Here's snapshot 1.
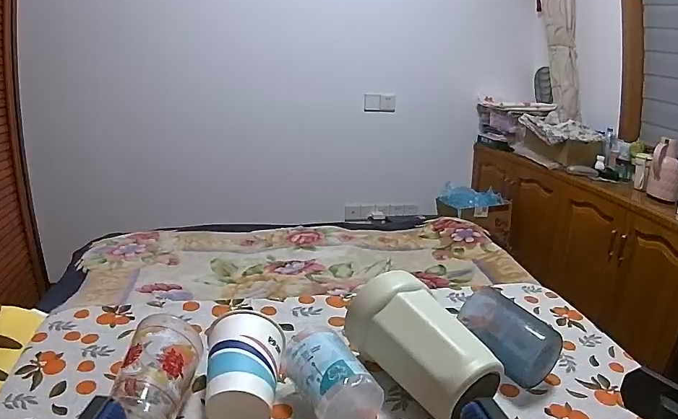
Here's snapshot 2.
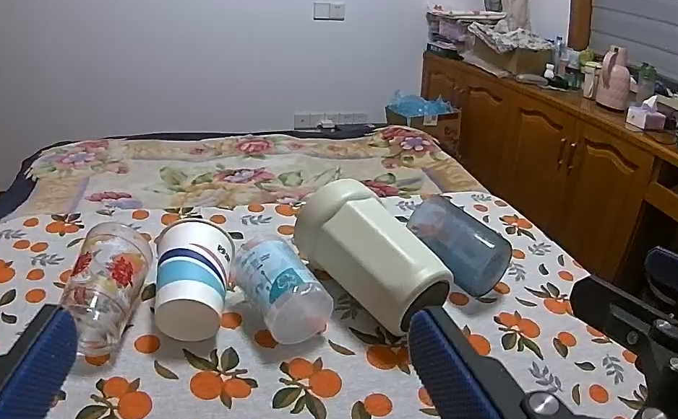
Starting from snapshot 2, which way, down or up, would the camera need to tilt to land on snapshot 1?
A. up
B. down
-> A
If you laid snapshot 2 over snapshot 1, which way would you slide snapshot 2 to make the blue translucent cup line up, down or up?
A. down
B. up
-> A
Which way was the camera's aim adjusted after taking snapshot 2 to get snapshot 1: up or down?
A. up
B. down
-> A
